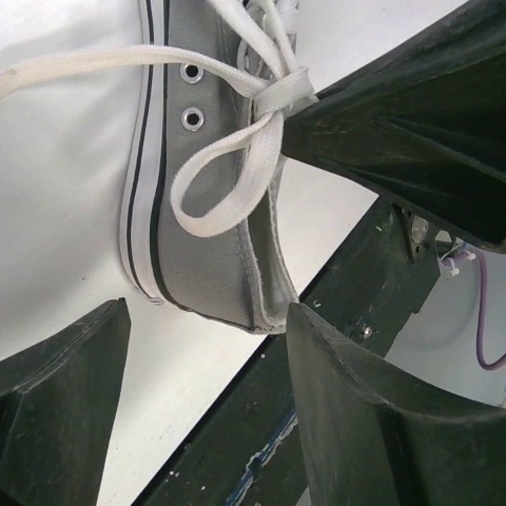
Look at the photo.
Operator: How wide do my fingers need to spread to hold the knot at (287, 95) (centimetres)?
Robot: Something like 1.1 centimetres.
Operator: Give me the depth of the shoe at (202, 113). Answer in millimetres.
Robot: Estimated at 171 millimetres.
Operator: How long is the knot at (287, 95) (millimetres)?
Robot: 21 millimetres, roughly.
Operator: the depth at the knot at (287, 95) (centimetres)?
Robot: The knot at (287, 95) sits about 15.2 centimetres away.
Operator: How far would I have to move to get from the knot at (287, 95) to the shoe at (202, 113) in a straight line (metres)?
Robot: 0.035 metres
